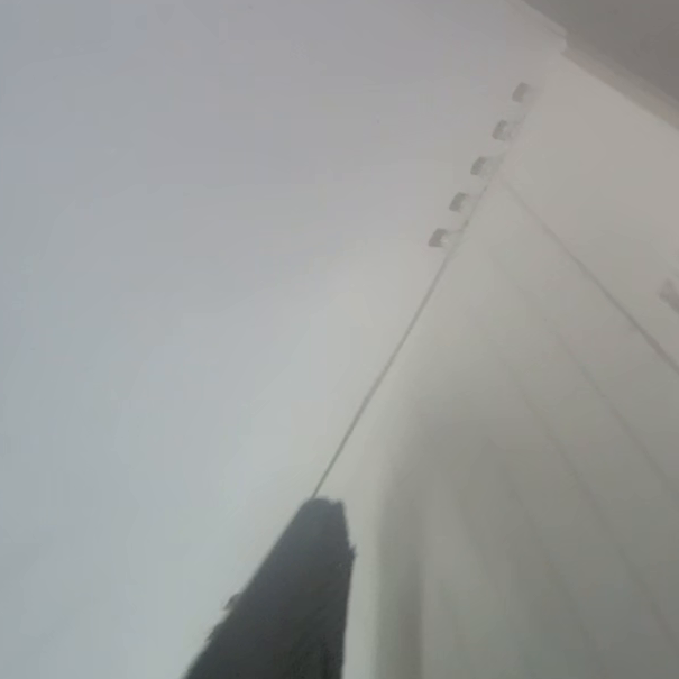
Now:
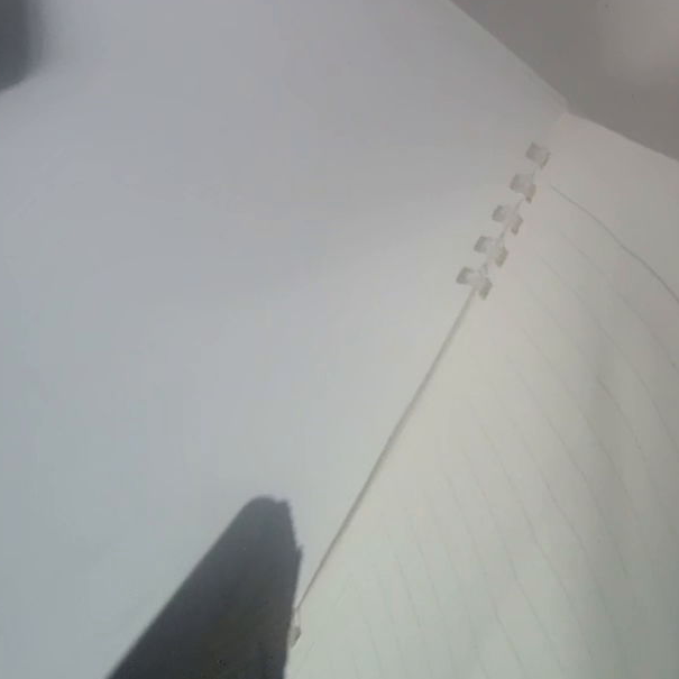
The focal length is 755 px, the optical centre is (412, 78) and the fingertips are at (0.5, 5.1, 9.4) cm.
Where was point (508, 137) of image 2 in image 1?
[478, 82]
